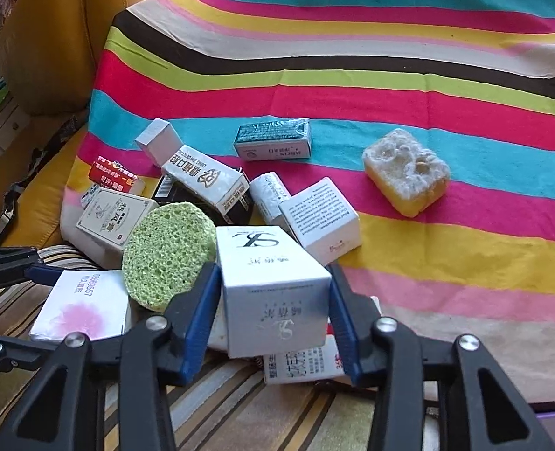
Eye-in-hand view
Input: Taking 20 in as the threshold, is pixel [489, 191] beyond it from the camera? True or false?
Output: false
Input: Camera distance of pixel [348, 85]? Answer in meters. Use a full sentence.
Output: Seen from the camera, pixel [348, 85] lies at a depth of 0.308 m.
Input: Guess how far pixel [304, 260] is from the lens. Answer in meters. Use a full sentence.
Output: In camera coordinates, pixel [304, 260] has a depth of 0.123 m.
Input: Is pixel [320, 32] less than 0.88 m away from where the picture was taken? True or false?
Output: true
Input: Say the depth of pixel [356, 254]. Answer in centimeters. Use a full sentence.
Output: The depth of pixel [356, 254] is 20.2 cm.
